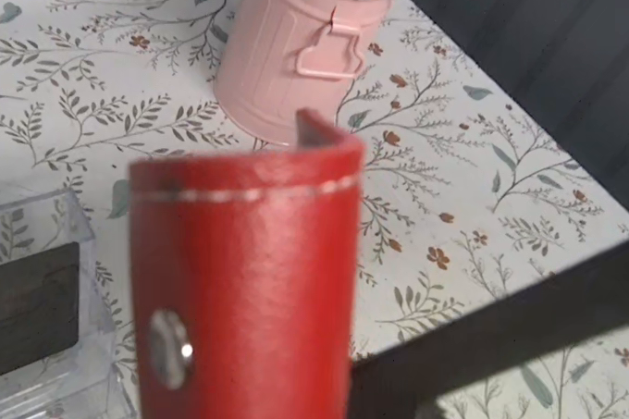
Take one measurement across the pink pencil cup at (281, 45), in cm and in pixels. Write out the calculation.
True size: about 8.5 cm
Edge pixels: (232, 26), (356, 76)
Size in the image = sqrt((356 - 232)^2 + (76 - 26)^2) = 134 px
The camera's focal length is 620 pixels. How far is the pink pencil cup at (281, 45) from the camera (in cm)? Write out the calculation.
Distance = focal length * true size / size in the image = 620 * 8.5 / 134 = 39.3 cm
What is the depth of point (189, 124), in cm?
42.3
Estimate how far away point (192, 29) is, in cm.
48.6
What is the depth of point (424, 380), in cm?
10.5
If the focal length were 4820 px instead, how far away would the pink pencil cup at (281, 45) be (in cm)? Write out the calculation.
Distance = focal length * true size / size in the image = 4820 * 8.5 / 134 = 305.7 cm
